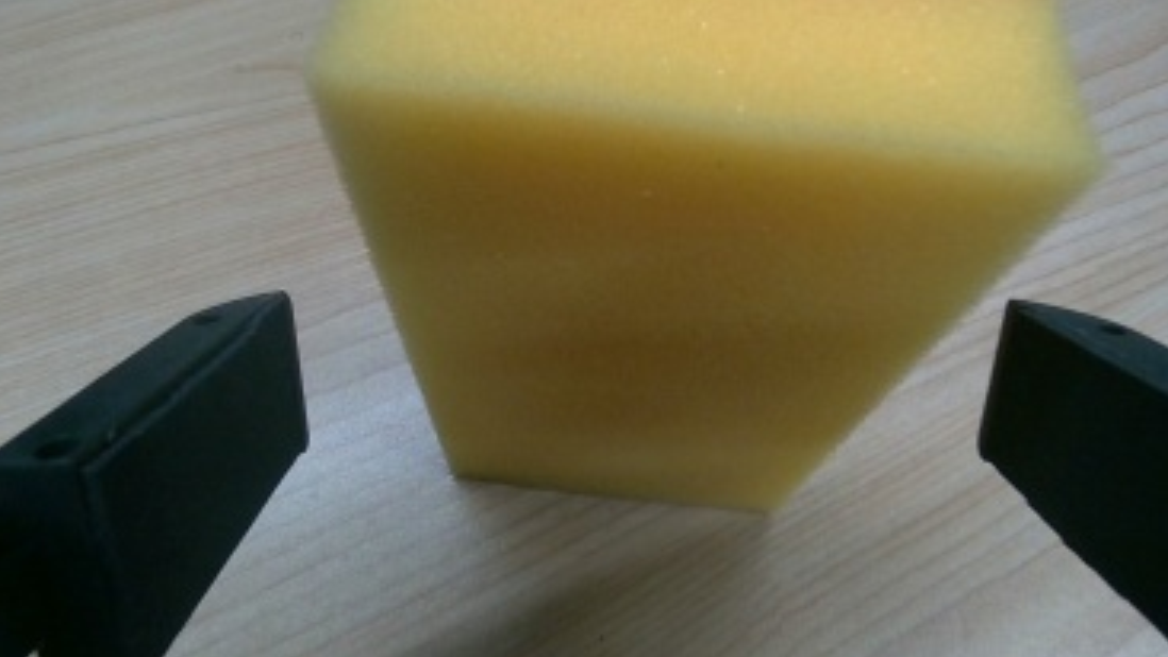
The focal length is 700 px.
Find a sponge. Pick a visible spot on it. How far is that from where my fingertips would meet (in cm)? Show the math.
Where the fingertips would meet: at (630, 324), depth ≈ 11.4 cm
Sponge: at (694, 196), depth ≈ 6.5 cm
Forward = object depth - fingertip depth = 6.5 - 11.4 = -4.9 cm
Right of the fingertips ≈ 0.2 cm
Down from the fingertips ≈ -1.5 cm
Straight-line distance = √(forward² + right² + down²) = √((-4.9)² + 0.2² + (-1.5)²) = 5.1 cm
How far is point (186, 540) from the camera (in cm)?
6.7
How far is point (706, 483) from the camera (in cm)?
13.3
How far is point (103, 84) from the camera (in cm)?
20.8
